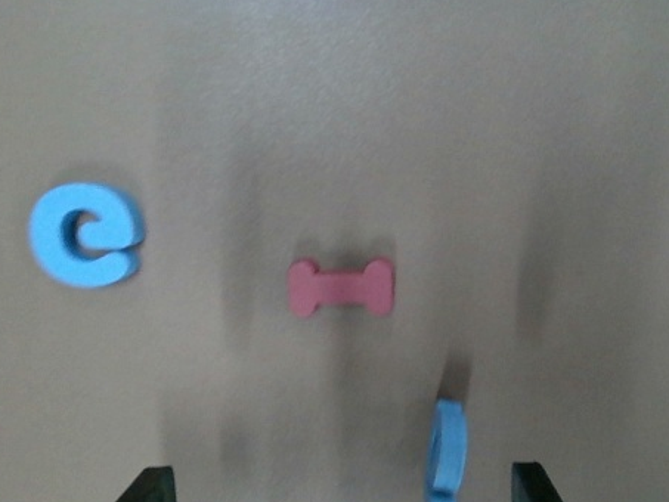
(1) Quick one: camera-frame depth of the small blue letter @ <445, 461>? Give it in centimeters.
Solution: 16.6 centimeters
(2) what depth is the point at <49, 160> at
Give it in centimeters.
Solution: 18.4 centimeters
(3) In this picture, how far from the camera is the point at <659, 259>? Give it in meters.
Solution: 0.173 meters
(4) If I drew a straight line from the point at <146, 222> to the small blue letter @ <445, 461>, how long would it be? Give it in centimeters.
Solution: 11.8 centimeters
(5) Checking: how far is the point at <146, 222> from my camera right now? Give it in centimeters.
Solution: 18.5 centimeters
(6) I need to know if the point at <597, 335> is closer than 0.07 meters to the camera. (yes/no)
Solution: no
